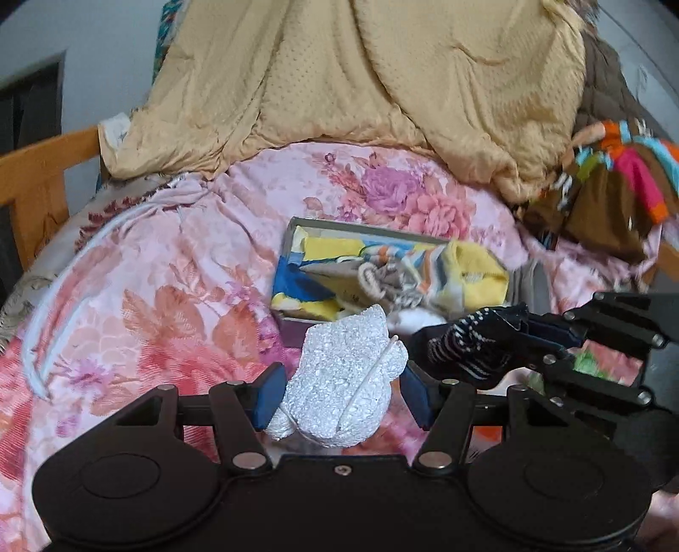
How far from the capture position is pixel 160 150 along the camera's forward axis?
0.47 meters

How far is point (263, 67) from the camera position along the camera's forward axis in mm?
631

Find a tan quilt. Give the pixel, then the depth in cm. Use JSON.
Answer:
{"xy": [361, 77], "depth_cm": 66.9}

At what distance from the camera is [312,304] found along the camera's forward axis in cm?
34.4

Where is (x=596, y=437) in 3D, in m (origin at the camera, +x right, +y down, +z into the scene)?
(0.063, 0.036, 0.054)

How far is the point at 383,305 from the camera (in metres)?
0.29

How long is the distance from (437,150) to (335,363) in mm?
641

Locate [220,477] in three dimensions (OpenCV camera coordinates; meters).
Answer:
(-0.025, 0.038, 0.054)

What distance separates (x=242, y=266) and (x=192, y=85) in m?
0.69

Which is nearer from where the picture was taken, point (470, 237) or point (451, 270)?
point (451, 270)

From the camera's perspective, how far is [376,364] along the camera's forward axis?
141mm

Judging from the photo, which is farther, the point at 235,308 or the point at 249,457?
the point at 235,308

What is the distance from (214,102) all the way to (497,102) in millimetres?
772

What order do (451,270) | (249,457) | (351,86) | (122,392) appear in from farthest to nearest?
1. (351,86)
2. (451,270)
3. (122,392)
4. (249,457)

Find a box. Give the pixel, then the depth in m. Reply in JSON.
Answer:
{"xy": [297, 232], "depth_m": 0.482}

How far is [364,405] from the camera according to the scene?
12.9 cm

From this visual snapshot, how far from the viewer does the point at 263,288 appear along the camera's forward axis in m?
0.34

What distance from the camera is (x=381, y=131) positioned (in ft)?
2.06

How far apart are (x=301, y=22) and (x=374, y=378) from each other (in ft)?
2.86
